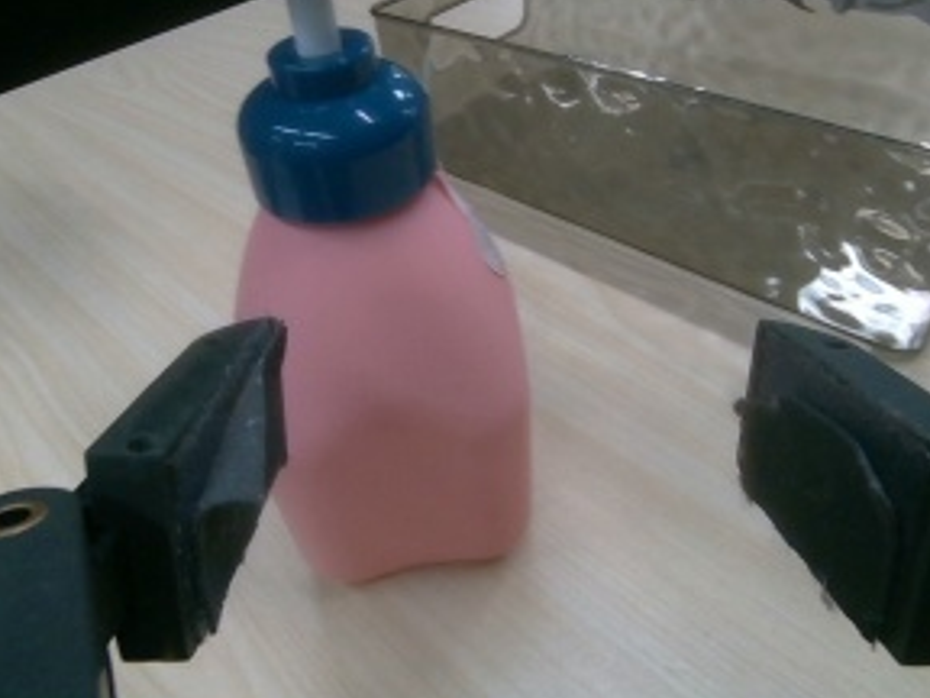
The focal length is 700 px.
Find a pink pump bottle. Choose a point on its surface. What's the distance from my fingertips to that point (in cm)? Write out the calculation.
Where the fingertips would meet: pixel (503, 354), depth ≈ 11.2 cm
Pink pump bottle: pixel (369, 269), depth ≈ 13.8 cm
Forward = object depth − fingertip depth = 13.8 − 11.2 = 2.6 cm
Right of the fingertips ≈ -2.4 cm
Down from the fingertips ≈ -1.5 cm
Distance = √(forward² + right² + down²) = √(2.6² + (-2.4)² + (-1.5)²) = 3.8 cm
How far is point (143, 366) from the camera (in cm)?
27.5
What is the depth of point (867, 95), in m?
0.341
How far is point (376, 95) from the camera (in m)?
0.129
